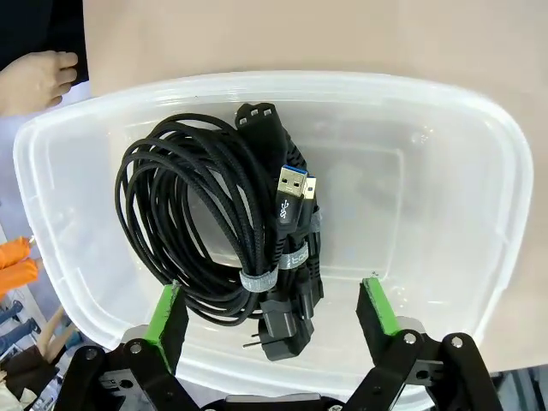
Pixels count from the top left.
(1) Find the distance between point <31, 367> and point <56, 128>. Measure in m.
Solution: 2.252
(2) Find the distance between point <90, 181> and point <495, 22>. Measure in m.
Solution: 0.373
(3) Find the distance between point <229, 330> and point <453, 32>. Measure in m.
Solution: 0.376
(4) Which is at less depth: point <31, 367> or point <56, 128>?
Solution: point <56, 128>
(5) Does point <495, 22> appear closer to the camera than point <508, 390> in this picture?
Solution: yes
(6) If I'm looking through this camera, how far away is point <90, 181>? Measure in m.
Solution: 0.259
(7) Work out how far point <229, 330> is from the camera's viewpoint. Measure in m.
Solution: 0.352
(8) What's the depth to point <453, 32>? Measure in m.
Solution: 0.173
